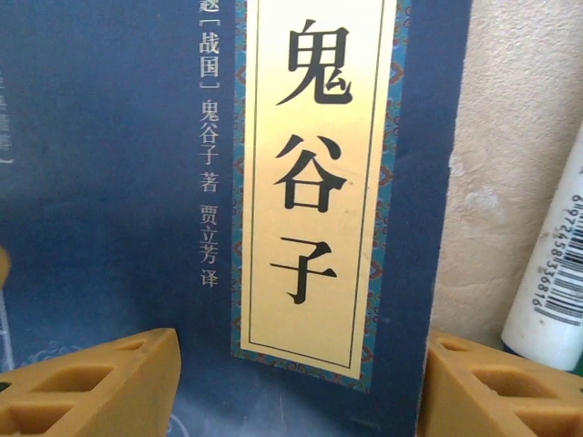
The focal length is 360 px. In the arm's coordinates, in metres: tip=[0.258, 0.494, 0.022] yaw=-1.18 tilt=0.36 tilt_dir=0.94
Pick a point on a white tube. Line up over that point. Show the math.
White tube: at (556, 272)
Spot straight below the gripper: (292, 345)
Error right in the picture: about 0.057 m
Error up in the picture: about 0.024 m
Picture right, in the arm's axes = (cos(yaw), sin(yaw)) = (cos(-1.18), sin(-1.18)) = (0.381, -0.925)
Picture up, in the arm's axes = (-sin(yaw), cos(yaw)) = (0.925, 0.381)
Move = error right * picture right + error up * picture up = 0.057 * (0.381, -0.925) + 0.024 * (0.925, 0.381) = (0.044, -0.044) m
Target = tip + move = (0.258, 0.494) + (0.044, -0.044) = (0.302, 0.450) m
Length of the move = sqrt(0.044^2 + (-0.044)^2) = 0.062 m
Already lined up (within 0.02 m)? 0.062 >= 0.02, so no
